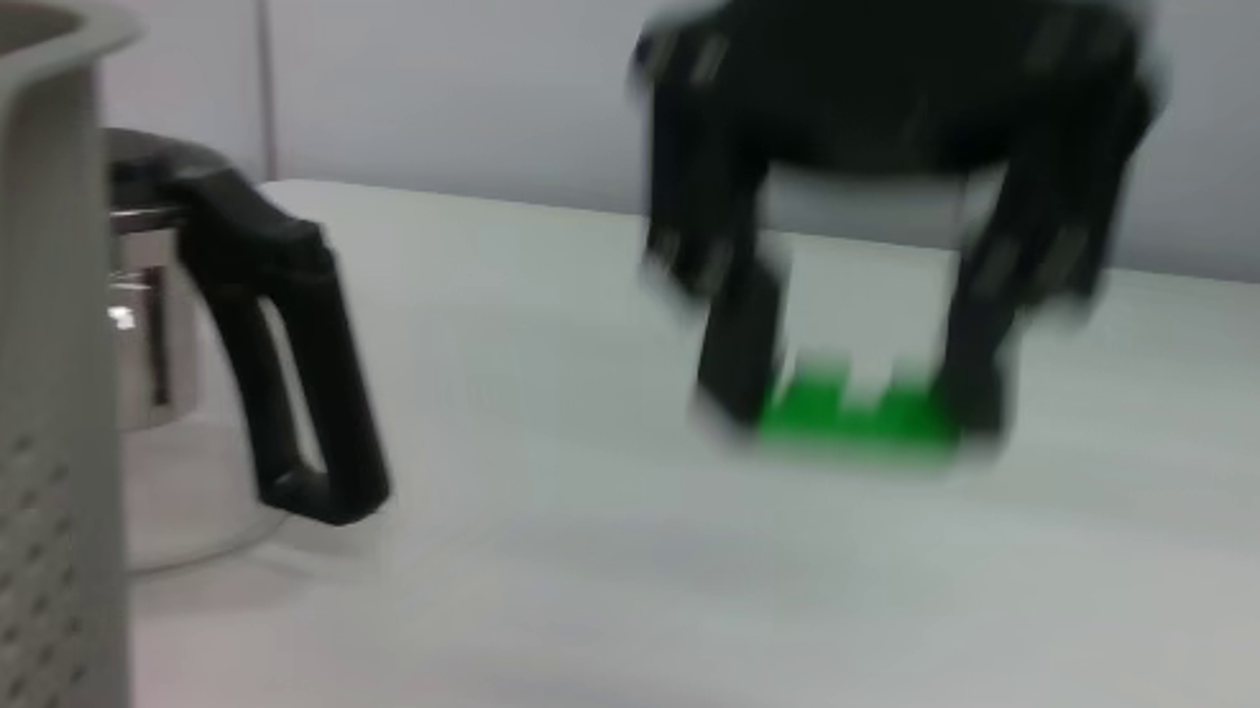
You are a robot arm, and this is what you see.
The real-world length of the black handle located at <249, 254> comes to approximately 0.111 meters.
